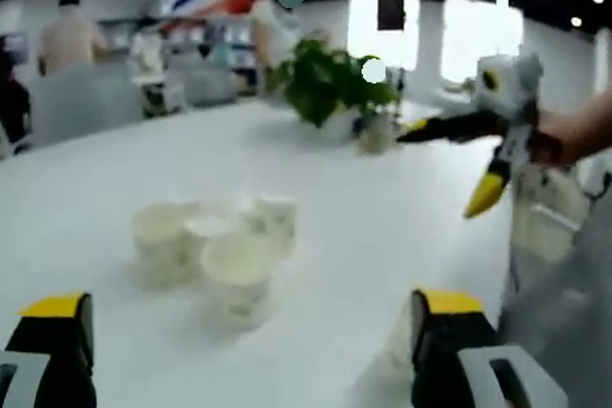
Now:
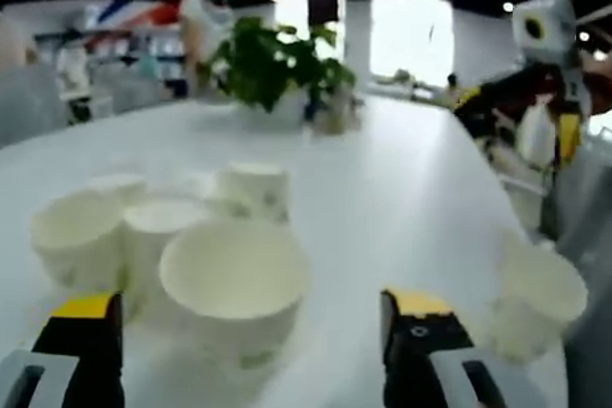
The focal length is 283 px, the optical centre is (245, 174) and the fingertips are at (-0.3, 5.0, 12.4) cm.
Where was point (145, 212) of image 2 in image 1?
[191, 221]
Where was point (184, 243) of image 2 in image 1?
[215, 246]
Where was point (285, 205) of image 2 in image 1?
[296, 223]
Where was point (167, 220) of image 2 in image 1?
[206, 228]
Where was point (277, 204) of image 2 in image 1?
[289, 222]
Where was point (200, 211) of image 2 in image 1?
[230, 225]
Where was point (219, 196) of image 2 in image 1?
[250, 211]
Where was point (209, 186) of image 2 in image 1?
[246, 201]
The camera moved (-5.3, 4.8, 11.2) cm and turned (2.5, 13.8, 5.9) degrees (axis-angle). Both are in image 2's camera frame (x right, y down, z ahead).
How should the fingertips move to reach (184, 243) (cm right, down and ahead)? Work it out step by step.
Same point in image 1: (215, 246)
Lens distortion: small
Without the rotation = (215, 246) rotated by (-2.5, -13.8, -5.9) degrees = (151, 270)
Parallax in x = 151 - 184 = -33 px
Pixels from centre = 151 - 245 = -94 px
Depth = (focal length * move right - pixels from centre * move ahead) / parallax = (283 * (-5.3) - (-94) * 11.2) / (-33) = (-1499.9 - (-1052.8)) / (-33) = -447.1 / (-33) = 13.5 cm
Right of the camera = (x - centre x) * depth / focal length = (184 - 245) * 13.5 / 283 = -2.9 cm
Down from the camera = (y - centre y) * depth / focal length = (243 - 174) * 13.5 / 283 = 3.3 cm
Offset = (right, down, depth) - fingertips = (-2.9, 3.3, 13.5) - (-0.3, 5.0, 12.4) = (-2.6, -1.7, 1.1) cm
If I closed now, would that point be between the fingertips? maybe
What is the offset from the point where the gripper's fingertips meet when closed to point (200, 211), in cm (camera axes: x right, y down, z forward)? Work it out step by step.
Same point in image 1: (230, 225)
Lens distortion: small
Without the rotation = (230, 225) rotated by (-2.5, -13.8, -5.9) degrees = (165, 245)
Parallax in x = 165 - 200 = -35 px
Pixels from centre = 165 - 245 = -80 px
Depth = (focal length * move right - pixels from centre * move ahead) / parallax = (283 * (-5.3) - (-80) * 11.2) / (-35) = (-1499.9 - (-896)) / (-35) = -603.9 / (-35) = 17.3 cm
Right of the camera = (x - centre x) * depth / focal length = (200 - 245) * 17.3 / 283 = -2.8 cm
Down from the camera = (y - centre y) * depth / focal length = (211 - 174) * 17.3 / 283 = 2.3 cm
Offset = (right, down, depth) - fingertips = (-2.8, 2.3, 17.3) - (-0.3, 5.0, 12.4) = (-2.5, -2.7, 4.9) cm
If I closed now, would that point be between the fingertips? no
